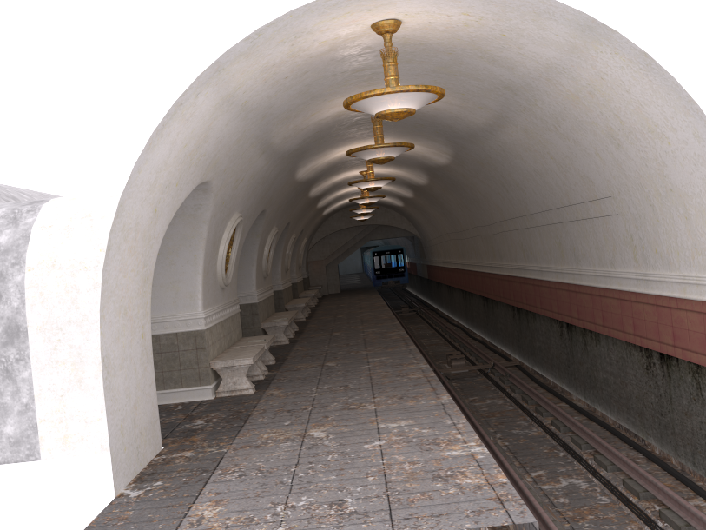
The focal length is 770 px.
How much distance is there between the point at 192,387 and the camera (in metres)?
10.7

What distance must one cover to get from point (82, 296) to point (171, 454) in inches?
74.5

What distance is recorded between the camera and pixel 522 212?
46.9 feet

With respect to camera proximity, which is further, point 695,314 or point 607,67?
point 695,314

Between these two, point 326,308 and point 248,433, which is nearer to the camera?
point 248,433

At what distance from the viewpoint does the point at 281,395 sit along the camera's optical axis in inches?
410

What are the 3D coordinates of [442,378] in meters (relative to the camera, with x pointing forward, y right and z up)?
(15.11, 1.75, -2.22)

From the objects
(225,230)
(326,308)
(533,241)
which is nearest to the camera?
(225,230)

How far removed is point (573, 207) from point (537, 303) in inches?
157

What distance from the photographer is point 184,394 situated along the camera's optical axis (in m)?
10.7

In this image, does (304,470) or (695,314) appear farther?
(695,314)

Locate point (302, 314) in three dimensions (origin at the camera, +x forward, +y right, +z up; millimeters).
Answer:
(22903, -1497, -1483)

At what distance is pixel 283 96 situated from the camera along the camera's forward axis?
29.6 ft

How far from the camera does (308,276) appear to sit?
36467 millimetres

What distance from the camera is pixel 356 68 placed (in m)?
9.12

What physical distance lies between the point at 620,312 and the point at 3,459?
759 centimetres

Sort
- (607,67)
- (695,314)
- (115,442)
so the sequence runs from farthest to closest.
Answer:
(695,314) > (607,67) > (115,442)

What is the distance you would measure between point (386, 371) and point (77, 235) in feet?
16.8

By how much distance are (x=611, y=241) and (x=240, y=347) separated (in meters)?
5.84

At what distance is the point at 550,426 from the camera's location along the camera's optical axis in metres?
11.4

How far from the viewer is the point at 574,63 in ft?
24.6

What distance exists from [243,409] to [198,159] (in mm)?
3301

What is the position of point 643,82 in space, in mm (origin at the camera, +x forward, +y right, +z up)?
(6836, 2585, 1629)
